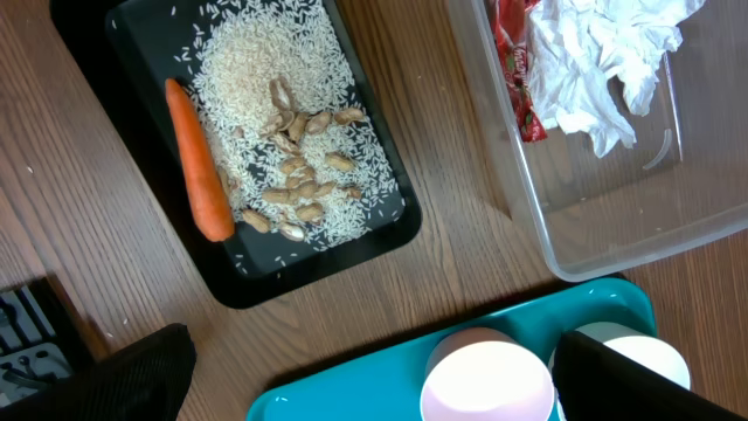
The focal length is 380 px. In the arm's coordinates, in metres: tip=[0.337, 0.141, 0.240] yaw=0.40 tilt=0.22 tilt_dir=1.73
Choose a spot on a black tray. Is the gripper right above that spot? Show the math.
Black tray: pixel (125, 81)
Going straight down, the gripper lands at: (359, 184)
Gap right in the image ≈ -0.187 m
Gap up in the image ≈ 0.084 m
Image right, in the arm's axes = (cos(yaw), sin(yaw)) = (cos(0.40), sin(0.40)) = (0.921, 0.389)
Image up, in the arm's axes = (-sin(yaw), cos(yaw)) = (-0.389, 0.921)
Move = gap right · image right + gap up · image up = -0.187 · (0.921, 0.389) + 0.084 · (-0.389, 0.921) = (-0.205, 0.005) m
Target = tip + move = (0.337, 0.141) + (-0.205, 0.005) = (0.132, 0.146) m
Distance to move = √((-0.205)² + 0.005²) = 0.205 m
Lined up (within 0.02 m)? 0.205 ≥ 0.02, so no
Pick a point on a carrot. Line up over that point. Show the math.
Carrot: pixel (208, 204)
Going straight down, the gripper lands at: (359, 184)
Gap right in the image ≈ -0.122 m
Gap up in the image ≈ -0.012 m
Image right, in the arm's axes = (cos(yaw), sin(yaw)) = (cos(0.40), sin(0.40)) = (0.921, 0.389)
Image up, in the arm's axes = (-sin(yaw), cos(yaw)) = (-0.389, 0.921)
Move = gap right · image right + gap up · image up = -0.122 · (0.921, 0.389) + (-0.012) · (-0.389, 0.921) = (-0.108, -0.059) m
Target = tip + move = (0.337, 0.141) + (-0.108, -0.059) = (0.229, 0.082) m
Distance to move = √((-0.108)² + (-0.059)²) = 0.123 m
Lined up before moving (within 0.02 m)? 0.123 ≥ 0.02, so no
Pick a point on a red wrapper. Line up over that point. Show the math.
Red wrapper: pixel (516, 56)
Going straight down, the gripper lands at: (359, 184)
Gap right in the image ≈ 0.112 m
Gap up in the image ≈ 0.101 m
Image right, in the arm's axes = (cos(yaw), sin(yaw)) = (cos(0.40), sin(0.40)) = (0.921, 0.389)
Image up, in the arm's axes = (-sin(yaw), cos(yaw)) = (-0.389, 0.921)
Move = gap right · image right + gap up · image up = 0.112 · (0.921, 0.389) + 0.101 · (-0.389, 0.921) = (0.064, 0.137) m
Target = tip + move = (0.337, 0.141) + (0.064, 0.137) = (0.401, 0.278) m
Distance to move = √(0.064² + 0.137²) = 0.151 m
Lined up before moving (within 0.02 m)? 0.151 ≥ 0.02, so no
